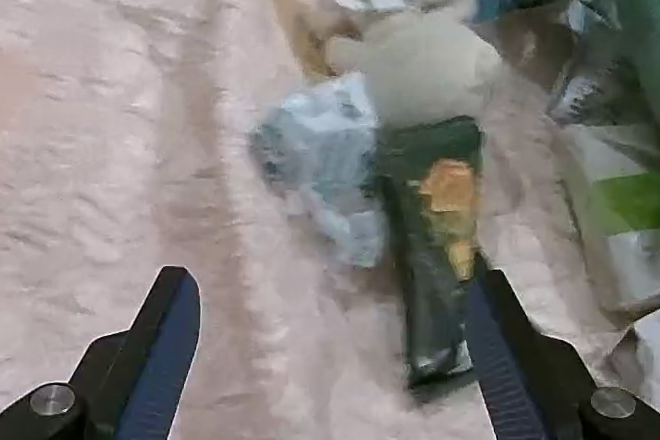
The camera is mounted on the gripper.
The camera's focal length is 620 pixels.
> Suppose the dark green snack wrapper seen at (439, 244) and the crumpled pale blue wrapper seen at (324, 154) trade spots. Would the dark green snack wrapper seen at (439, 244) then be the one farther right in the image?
No
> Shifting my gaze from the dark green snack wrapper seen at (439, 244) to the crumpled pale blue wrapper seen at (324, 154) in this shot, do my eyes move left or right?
Left
